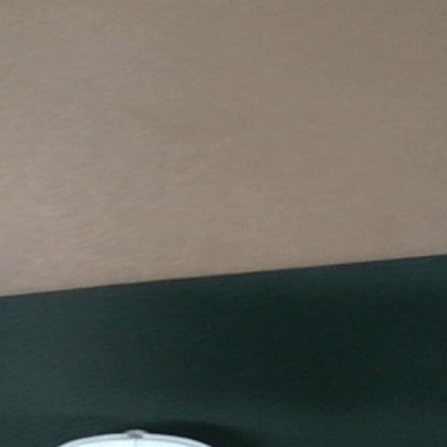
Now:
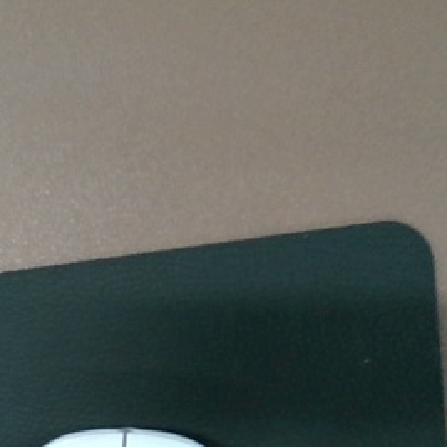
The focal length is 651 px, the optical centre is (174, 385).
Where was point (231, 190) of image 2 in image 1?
[355, 214]
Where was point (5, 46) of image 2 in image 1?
[145, 66]
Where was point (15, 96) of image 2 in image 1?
[152, 115]
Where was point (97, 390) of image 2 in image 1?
[215, 398]
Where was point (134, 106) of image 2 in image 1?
[267, 129]
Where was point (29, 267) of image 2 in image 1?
[156, 279]
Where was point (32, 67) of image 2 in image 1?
[170, 88]
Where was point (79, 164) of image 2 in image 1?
[210, 184]
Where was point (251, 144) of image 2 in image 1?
[378, 171]
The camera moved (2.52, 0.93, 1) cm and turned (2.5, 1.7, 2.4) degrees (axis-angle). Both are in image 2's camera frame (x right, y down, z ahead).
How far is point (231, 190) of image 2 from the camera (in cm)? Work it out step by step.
Same point in image 1: (355, 214)
Lens distortion: small
Corrected for the turn = (355, 214) rotated by (-2.5, -1.7, -2.4) degrees = (326, 238)
Shift in x = 326 - 231 = 95 px
Pixels from centre = 326 - 174 = 152 px
Depth = (focal length · move right - pixels from centre · move ahead) / shift = (651 · 2.52 - 152 · 1) / 95 = (1640.52 - 152) / 95 = 1488.52 / 95 = 15.7 cm
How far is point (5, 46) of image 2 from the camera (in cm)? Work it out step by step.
Same point in image 1: (145, 66)
Lens distortion: small
Corrected for the turn = (145, 66) rotated by (-2.5, -1.7, -2.4) degrees = (114, 102)
Shift in x = 114 - 5 = 109 px
Pixels from centre = 114 - 174 = -60 px
Depth = (focal length · move right - pixels from centre · move ahead) / shift = (651 · 2.52 - (-60) · 1) / 109 = (1640.52 - (-60)) / 109 = 1700.52 / 109 = 15.6 cm
